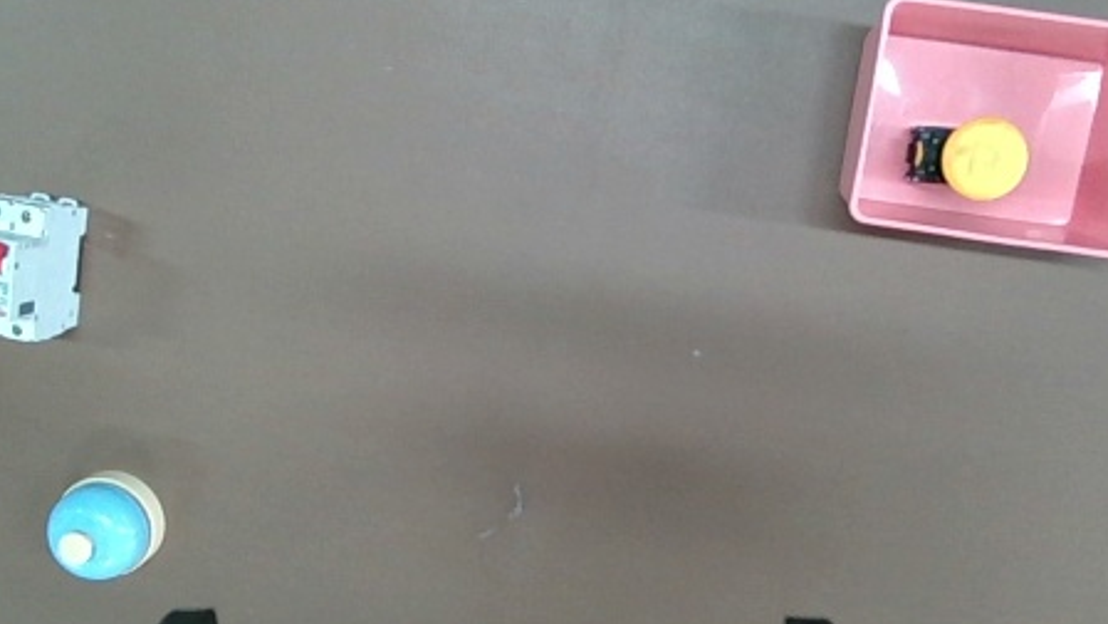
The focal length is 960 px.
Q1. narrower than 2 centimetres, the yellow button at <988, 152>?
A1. no

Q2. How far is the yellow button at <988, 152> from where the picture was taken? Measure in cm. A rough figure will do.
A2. 44 centimetres

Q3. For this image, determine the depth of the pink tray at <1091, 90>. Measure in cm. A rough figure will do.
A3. 51 centimetres

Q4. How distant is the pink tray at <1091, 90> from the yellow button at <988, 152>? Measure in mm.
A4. 118 millimetres

